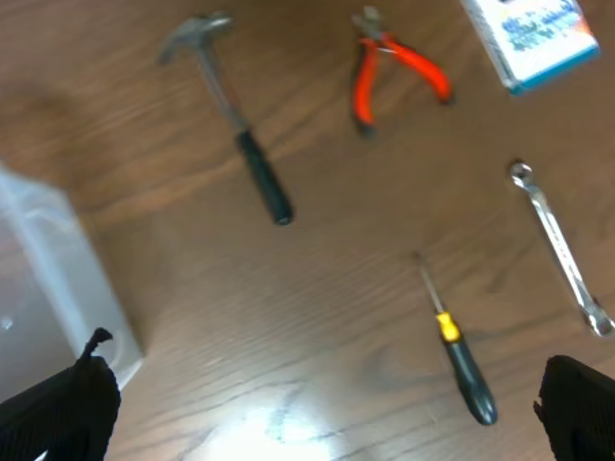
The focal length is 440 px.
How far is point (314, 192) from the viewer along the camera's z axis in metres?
0.372

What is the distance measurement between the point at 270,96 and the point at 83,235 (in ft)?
0.628

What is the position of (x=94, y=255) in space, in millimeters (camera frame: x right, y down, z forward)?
(-173, 21, 367)

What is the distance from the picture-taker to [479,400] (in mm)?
356

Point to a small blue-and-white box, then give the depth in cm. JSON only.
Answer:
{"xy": [527, 21], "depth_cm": 35.6}

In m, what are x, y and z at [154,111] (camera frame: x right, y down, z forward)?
(-0.126, -0.099, 0.370)

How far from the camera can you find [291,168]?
37.1 cm

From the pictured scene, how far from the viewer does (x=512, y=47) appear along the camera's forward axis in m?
0.356

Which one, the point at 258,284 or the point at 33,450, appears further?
the point at 258,284

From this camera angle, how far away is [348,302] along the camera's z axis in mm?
371

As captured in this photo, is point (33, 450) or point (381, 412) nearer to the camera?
point (33, 450)

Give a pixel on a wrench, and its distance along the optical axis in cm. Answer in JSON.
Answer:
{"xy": [562, 247], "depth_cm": 37.0}

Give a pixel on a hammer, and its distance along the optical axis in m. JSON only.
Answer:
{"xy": [233, 117], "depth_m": 0.371}

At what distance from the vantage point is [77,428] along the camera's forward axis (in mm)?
83

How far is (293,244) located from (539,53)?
25.7cm

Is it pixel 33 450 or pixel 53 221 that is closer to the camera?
pixel 33 450

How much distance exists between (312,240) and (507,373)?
0.203m

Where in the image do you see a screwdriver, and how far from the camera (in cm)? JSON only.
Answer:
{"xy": [458, 349], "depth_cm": 36.0}

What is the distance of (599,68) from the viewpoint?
37.9cm

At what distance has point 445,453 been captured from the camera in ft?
1.217

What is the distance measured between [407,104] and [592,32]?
0.181m
